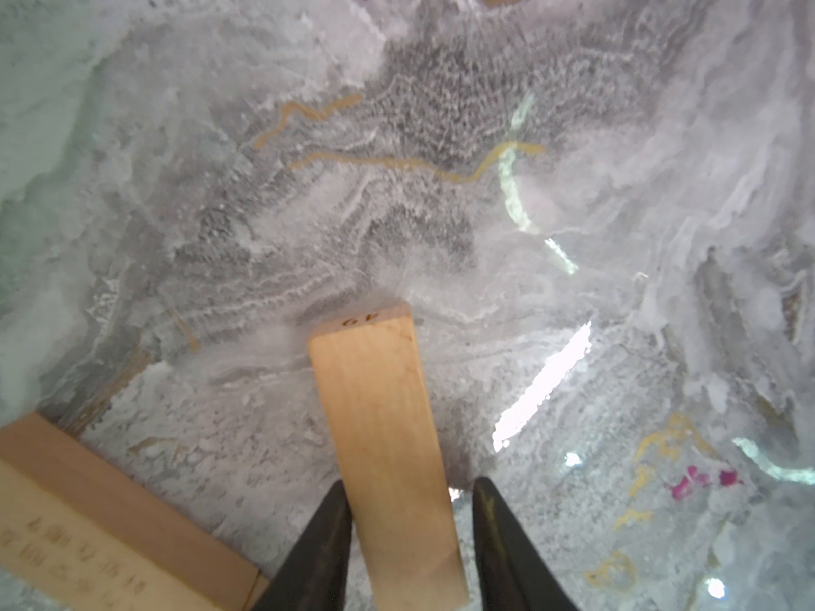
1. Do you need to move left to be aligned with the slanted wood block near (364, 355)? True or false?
true
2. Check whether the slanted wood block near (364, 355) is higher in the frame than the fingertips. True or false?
true
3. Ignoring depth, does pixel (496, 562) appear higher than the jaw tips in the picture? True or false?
false
